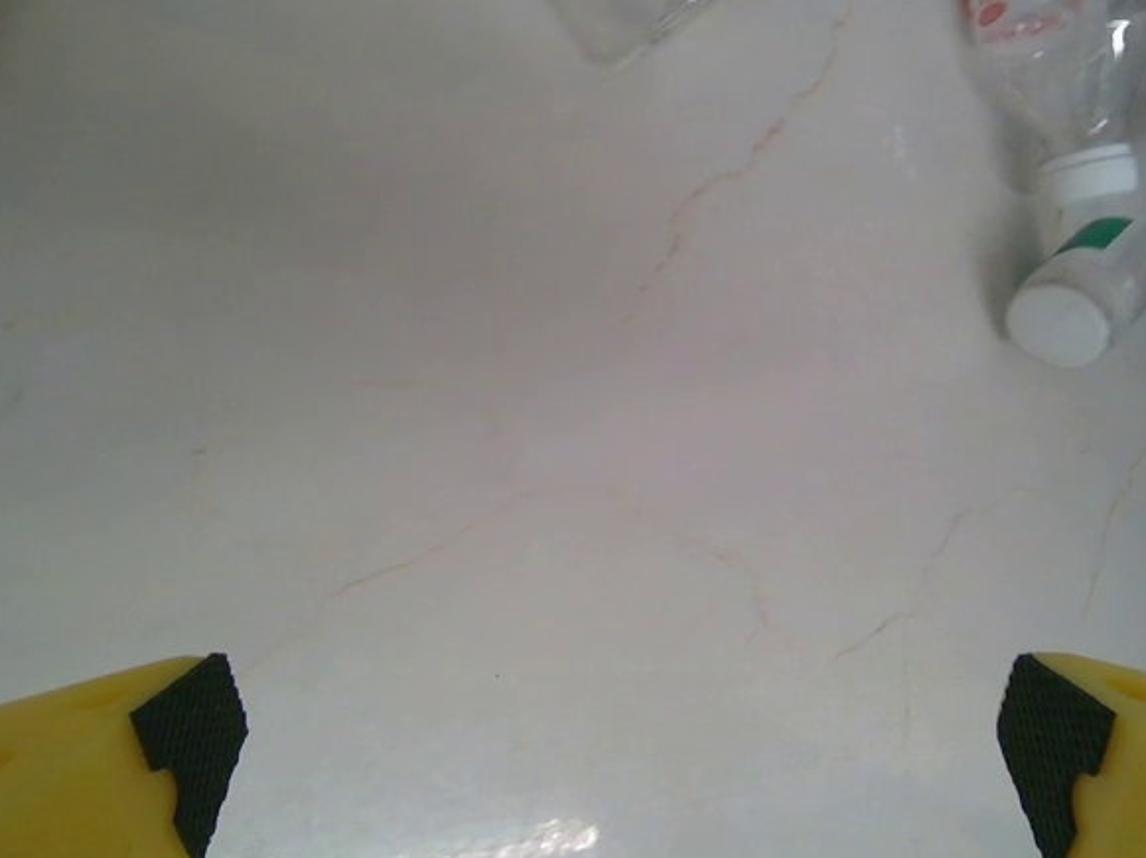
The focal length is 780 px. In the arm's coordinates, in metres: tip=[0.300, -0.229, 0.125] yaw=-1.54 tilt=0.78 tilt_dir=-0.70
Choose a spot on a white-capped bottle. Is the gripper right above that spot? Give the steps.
White-capped bottle: pixel (1075, 52)
Going straight down, the gripper lands at: (365, 592)
Offset right in the picture ≈ 0.249 m
Offset up in the picture ≈ 0.186 m
Picture right, in the arm's axes = (cos(yaw), sin(yaw)) = (cos(-1.54), sin(-1.54)) = (0.031, -1.000)
Picture up, in the arm's axes = (-sin(yaw), cos(yaw)) = (1.000, 0.031)
Move = offset right × picture right + offset up × picture up = 0.249 × (0.031, -1.000) + 0.186 × (1.000, 0.031) = (0.194, -0.243) m
Goal = tip + move = (0.300, -0.229) + (0.194, -0.243) = (0.494, -0.472) m
Distance to move = √(0.194² + (-0.243)²) = 0.311 m
Lined up (within 0.02 m)? 0.311 ≥ 0.02, so no
